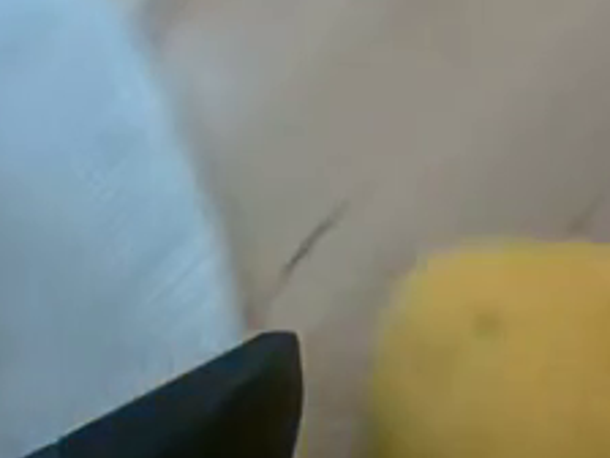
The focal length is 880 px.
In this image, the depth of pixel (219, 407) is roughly 0.09m.
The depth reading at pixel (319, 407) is 0.18m.
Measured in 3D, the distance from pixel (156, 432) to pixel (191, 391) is 0.01m.
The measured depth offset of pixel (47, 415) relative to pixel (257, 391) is 0.11m.
